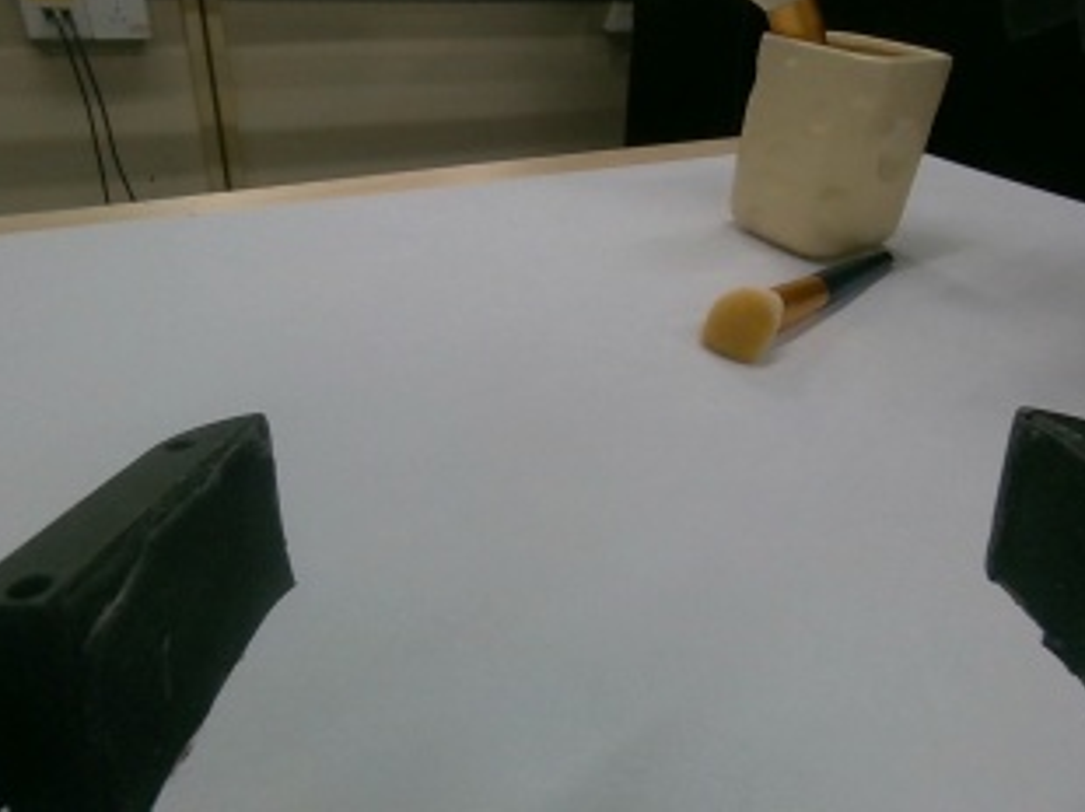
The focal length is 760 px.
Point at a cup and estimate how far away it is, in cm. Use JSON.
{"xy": [838, 138], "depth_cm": 38.9}
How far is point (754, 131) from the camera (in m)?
0.426
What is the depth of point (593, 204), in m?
0.479
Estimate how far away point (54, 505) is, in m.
0.216
